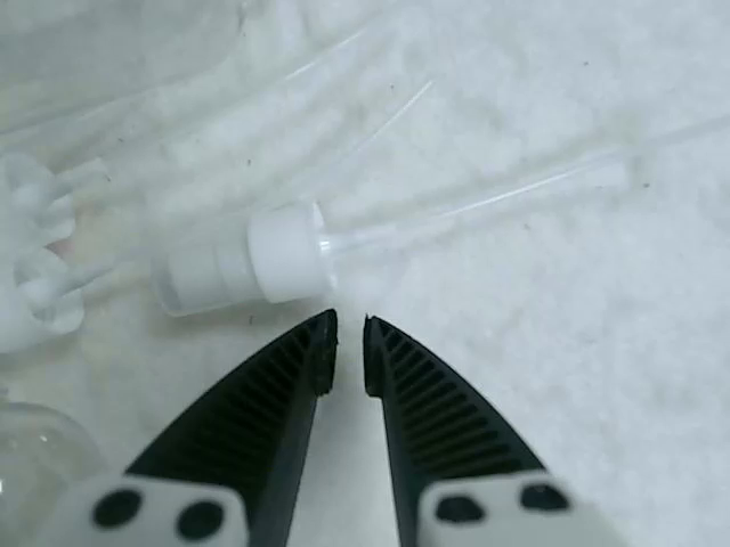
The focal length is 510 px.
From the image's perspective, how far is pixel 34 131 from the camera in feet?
0.545

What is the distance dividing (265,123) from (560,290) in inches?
4.44

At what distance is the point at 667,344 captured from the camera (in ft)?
0.559

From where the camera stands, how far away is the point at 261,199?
0.561ft

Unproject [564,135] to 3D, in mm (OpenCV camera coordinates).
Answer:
(64, -47, 174)

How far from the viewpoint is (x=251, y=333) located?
6.58 inches

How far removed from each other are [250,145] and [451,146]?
0.067 metres

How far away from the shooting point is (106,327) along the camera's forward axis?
6.55 inches

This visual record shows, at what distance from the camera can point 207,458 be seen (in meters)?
0.088

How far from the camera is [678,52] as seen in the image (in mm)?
176

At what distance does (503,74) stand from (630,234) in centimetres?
6.9

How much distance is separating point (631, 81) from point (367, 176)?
9.5cm

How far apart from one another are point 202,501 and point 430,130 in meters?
0.136

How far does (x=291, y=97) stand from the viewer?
171 mm

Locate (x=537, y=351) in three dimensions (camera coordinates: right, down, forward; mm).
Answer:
(54, 26, 170)

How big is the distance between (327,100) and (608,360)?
0.127m

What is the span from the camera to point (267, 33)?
16.4 cm

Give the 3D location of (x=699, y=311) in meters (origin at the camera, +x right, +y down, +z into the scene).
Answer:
(0.108, 0.013, 0.171)
